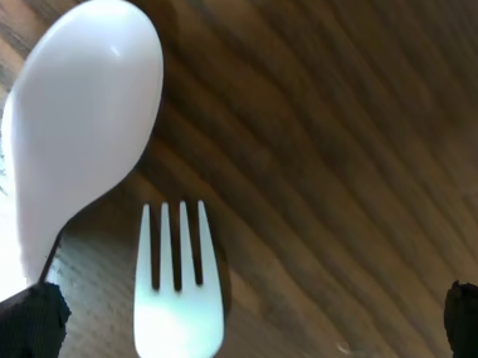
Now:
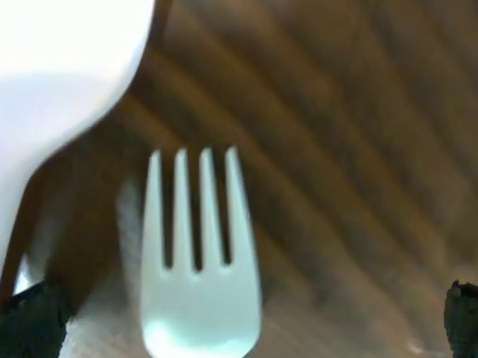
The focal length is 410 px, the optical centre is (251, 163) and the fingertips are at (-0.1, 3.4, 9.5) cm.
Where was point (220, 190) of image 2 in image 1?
[193, 231]
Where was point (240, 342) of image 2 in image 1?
[208, 347]
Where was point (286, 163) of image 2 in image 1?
[240, 209]
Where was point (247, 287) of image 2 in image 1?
[213, 302]
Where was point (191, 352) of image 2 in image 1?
[171, 355]
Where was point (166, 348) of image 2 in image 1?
[152, 353]
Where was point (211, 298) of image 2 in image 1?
[187, 312]
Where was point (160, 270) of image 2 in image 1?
[149, 291]
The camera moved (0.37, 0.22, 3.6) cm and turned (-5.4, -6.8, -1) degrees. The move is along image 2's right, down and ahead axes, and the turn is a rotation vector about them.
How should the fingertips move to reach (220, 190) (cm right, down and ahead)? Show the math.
Same point in image 1: (193, 231)
Lens distortion: small
Corrected for the turn = (193, 231) rotated by (5.4, 6.8, 1) degrees = (242, 191)
Shift in x = 242 - 220 = 22 px
Pixels from centre = 242 - 251 = -9 px
Depth = (focal length * move right - pixels from centre * move ahead) / shift = (410 * 0.37 - (-9) * 3.6) / 22 = (151.7 - (-32.4)) / 22 = 184.1 / 22 = 8.4 cm
Right of the camera = (x - centre x) * depth / focal length = (220 - 251) * 8.4 / 410 = -0.6 cm
Down from the camera = (y - centre y) * depth / focal length = (190 - 163) * 8.4 / 410 = 0.6 cm
Offset = (right, down, depth) - fingertips = (-0.6, 0.6, 8.4) - (-0.1, 3.4, 9.5) = (-0.5, -2.8, -1.1) cm
Between the fingers? no
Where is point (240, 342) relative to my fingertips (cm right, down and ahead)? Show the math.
Same point in image 1: (208, 347)
Lens distortion: small
Corrected for the turn = (208, 347) rotated by (5.4, 6.8, 1) degrees = (255, 301)
Shift in y = 301 - 342 = -41 px
Pixels from centre = 301 - 163 = 138 px
Depth = (focal length * move down - pixels from centre * move ahead) / shift = (410 * 0.22 - 138 * 3.6) / (-41) = (90.2 - 496.8) / (-41) = -406.6 / (-41) = 9.9 cm
Right of the camera = (x - centre x) * depth / focal length = (240 - 251) * 9.9 / 410 = -0.3 cm
Down from the camera = (y - centre y) * depth / focal length = (342 - 163) * 9.9 / 410 = 4.3 cm
Offset = (right, down, depth) - fingertips = (-0.3, 4.3, 9.9) - (-0.1, 3.4, 9.5) = (-0.2, 0.9, 0.4) cm
Between the fingers? maybe
